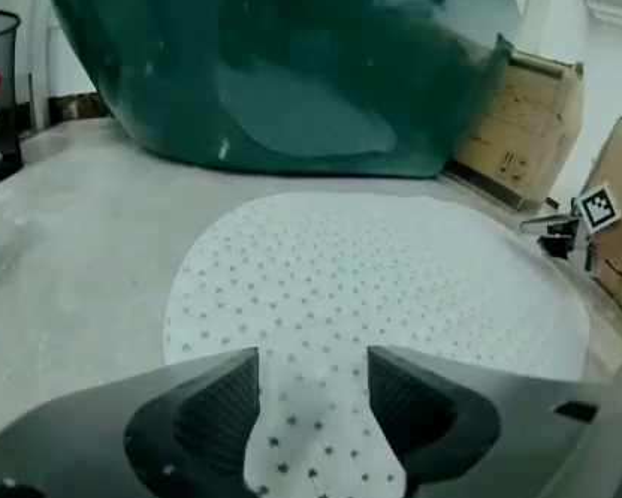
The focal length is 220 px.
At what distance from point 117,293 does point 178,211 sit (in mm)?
110

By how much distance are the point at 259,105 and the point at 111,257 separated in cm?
23.0

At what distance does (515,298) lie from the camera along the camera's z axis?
0.744 feet

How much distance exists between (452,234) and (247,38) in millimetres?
390

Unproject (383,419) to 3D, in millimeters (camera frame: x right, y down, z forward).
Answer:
(37, 89, 99)

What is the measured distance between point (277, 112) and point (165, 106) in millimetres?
153

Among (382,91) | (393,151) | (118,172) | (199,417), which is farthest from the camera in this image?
(393,151)

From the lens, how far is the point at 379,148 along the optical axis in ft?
1.286

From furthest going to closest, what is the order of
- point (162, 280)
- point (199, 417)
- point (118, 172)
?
point (118, 172) > point (162, 280) > point (199, 417)

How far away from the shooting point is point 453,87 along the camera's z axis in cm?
35.2

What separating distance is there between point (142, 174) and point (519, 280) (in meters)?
0.556

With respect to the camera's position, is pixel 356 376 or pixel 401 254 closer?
pixel 356 376

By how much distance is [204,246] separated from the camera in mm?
179

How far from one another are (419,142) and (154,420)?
0.558 m

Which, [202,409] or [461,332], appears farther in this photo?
[461,332]

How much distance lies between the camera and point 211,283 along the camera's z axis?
15.1cm

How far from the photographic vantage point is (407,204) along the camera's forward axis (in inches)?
14.98

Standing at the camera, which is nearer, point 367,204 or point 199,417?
point 199,417

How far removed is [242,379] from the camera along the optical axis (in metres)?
0.096

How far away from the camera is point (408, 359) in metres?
0.092

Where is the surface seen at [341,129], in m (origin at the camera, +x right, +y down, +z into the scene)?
(0.048, -0.186, 0.321)

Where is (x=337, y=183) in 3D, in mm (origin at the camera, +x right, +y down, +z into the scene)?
(45, -113, 375)

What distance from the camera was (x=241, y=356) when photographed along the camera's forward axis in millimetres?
101
